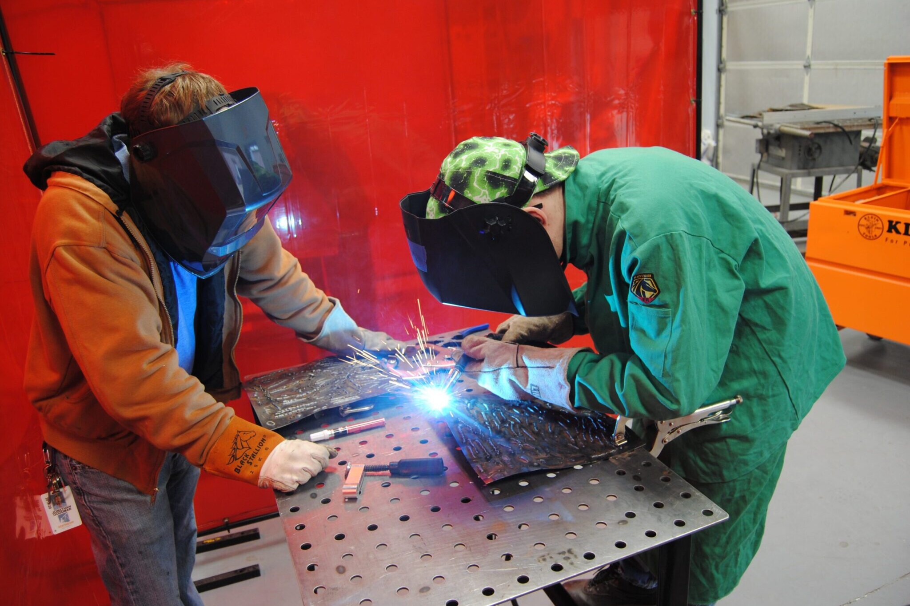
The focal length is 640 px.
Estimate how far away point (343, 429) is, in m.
1.747
